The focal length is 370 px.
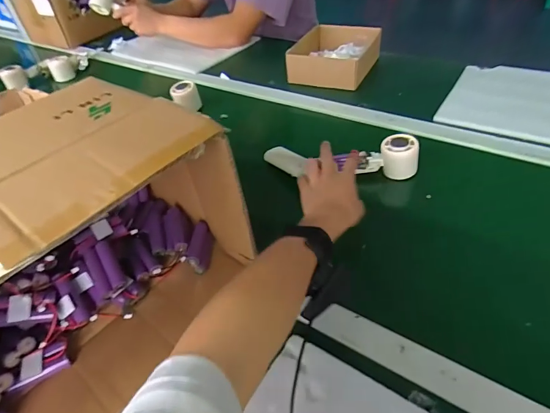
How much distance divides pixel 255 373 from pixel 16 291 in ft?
0.996

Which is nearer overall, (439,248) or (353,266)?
(439,248)

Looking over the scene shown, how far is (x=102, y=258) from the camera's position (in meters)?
0.474

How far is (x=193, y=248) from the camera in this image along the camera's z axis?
0.488m

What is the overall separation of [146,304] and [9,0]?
4.430 ft

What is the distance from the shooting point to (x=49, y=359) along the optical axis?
41.6 cm

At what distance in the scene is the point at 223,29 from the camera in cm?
107.2

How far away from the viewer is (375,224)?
0.630 meters

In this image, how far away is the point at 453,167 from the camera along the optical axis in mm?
704

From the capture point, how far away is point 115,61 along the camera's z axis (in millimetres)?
1136

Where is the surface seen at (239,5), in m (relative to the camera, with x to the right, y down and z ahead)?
(-0.100, -0.562, 1.040)

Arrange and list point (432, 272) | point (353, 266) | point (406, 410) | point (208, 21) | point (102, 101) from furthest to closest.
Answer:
point (208, 21), point (353, 266), point (432, 272), point (102, 101), point (406, 410)

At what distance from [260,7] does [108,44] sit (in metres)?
0.554

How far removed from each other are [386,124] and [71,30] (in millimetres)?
1071

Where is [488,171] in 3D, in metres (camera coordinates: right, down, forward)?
(0.386, -0.064, 0.671)

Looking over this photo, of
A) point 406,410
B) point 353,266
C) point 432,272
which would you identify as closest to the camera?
point 406,410

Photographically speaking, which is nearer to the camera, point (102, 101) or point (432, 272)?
point (102, 101)

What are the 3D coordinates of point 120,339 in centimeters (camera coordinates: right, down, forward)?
(-18.6, 16.0, 44.8)

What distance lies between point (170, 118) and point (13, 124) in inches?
7.30

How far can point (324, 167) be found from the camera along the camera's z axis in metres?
0.516

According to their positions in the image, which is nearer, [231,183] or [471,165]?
[231,183]

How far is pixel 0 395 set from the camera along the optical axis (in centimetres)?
38.0

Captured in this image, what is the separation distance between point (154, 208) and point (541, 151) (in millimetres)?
631
